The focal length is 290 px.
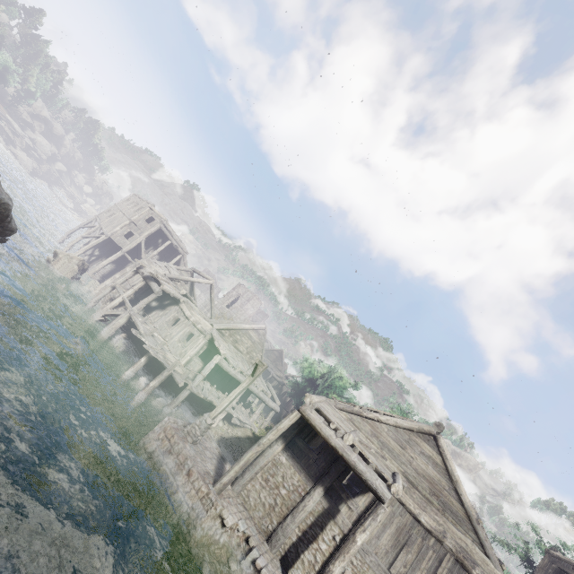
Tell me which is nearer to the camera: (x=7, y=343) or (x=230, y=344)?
(x=7, y=343)

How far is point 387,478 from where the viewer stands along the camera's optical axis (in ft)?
35.6

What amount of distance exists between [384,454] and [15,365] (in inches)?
598

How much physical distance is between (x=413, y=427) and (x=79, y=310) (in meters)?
22.0

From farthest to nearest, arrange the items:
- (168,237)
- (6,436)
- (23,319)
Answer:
(168,237) > (23,319) > (6,436)

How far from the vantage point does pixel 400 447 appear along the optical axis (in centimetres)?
1298

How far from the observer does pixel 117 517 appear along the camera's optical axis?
28.2 ft

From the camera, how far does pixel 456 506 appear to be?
455 inches

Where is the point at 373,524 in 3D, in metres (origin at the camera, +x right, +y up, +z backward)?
(3.04, -8.33, -10.08)

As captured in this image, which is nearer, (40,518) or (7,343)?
(40,518)

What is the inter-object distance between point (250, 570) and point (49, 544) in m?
7.00

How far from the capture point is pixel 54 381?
37.2ft

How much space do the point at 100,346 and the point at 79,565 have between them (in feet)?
44.6

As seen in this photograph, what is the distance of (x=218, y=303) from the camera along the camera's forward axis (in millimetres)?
43812

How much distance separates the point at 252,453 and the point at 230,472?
108cm

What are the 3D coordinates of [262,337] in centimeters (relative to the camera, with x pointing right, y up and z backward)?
(-210, -431, -2439)

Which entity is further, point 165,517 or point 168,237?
point 168,237

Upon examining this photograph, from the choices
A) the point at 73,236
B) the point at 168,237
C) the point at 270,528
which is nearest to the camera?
the point at 270,528

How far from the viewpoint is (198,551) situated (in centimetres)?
1006

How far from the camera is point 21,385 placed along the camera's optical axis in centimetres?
971

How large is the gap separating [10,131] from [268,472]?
10301 cm

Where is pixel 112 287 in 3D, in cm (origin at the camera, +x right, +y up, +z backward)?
(-1424, -4, -2342)

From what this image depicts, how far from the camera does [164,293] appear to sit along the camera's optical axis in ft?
79.2
